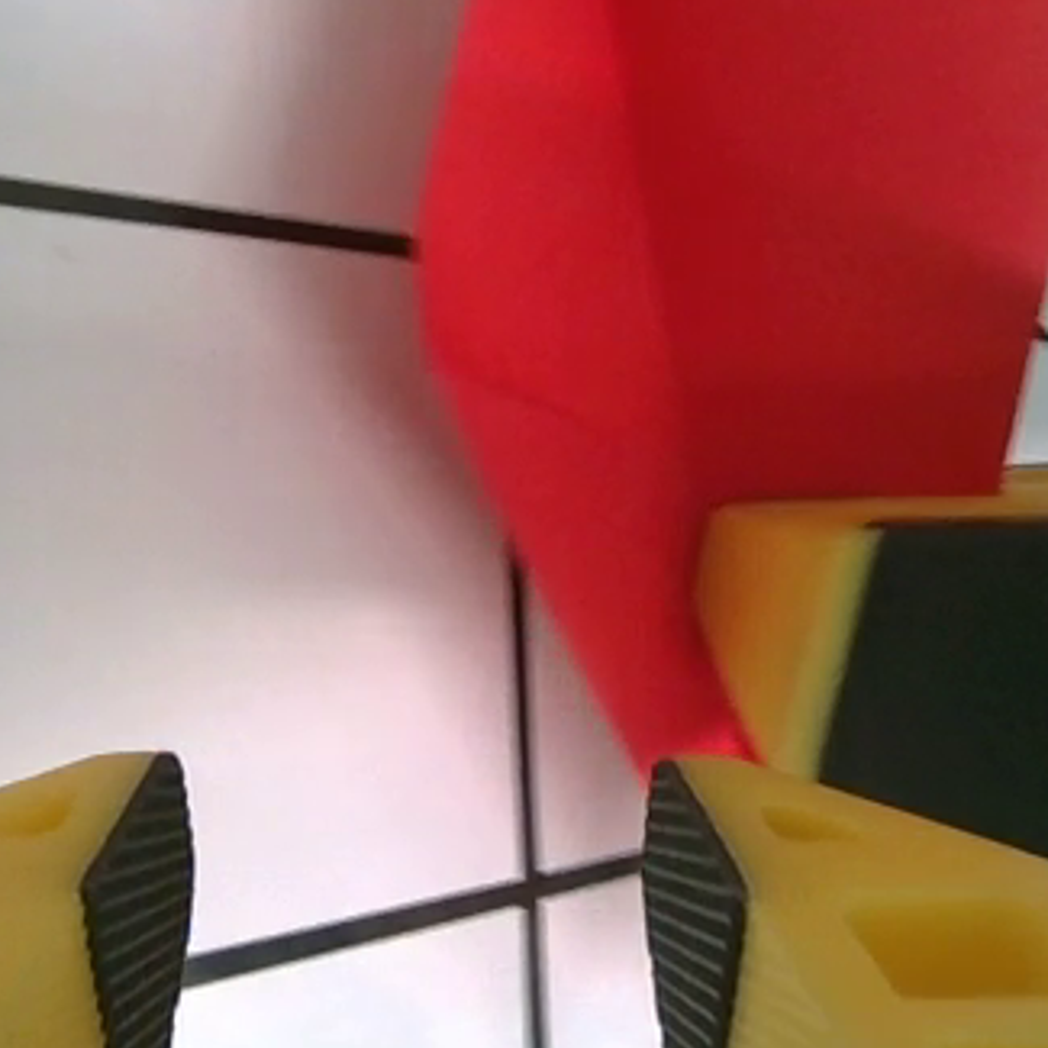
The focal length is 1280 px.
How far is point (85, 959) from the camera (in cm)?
7.3
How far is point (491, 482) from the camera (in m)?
0.157
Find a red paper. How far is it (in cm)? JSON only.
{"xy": [788, 1], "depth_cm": 16.5}
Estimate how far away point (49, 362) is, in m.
0.164
